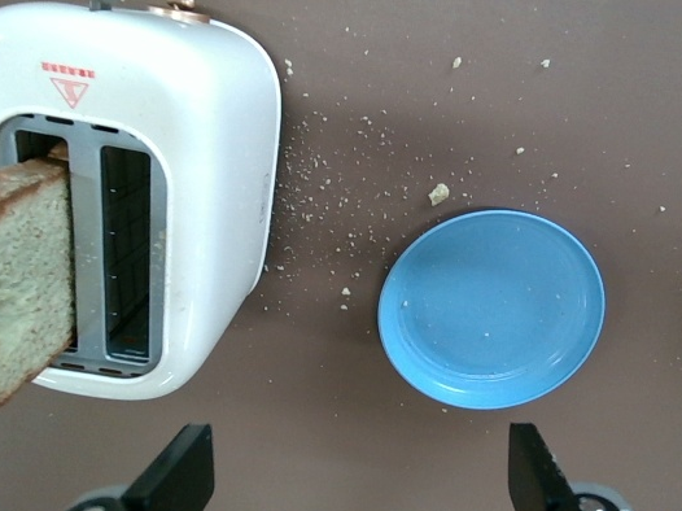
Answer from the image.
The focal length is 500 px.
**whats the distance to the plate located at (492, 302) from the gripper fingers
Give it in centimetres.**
30.6 cm.

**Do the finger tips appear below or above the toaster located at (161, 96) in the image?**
Below.

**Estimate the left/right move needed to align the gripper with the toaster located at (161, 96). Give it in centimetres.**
10.1 cm left.

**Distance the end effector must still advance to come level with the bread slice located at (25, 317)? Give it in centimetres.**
8.6 cm.

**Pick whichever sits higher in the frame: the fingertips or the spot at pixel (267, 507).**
The fingertips.

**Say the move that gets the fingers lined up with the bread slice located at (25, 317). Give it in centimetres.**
17.4 cm left, 1.8 cm up.

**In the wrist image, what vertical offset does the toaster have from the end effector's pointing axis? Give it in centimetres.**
12.6 cm up.

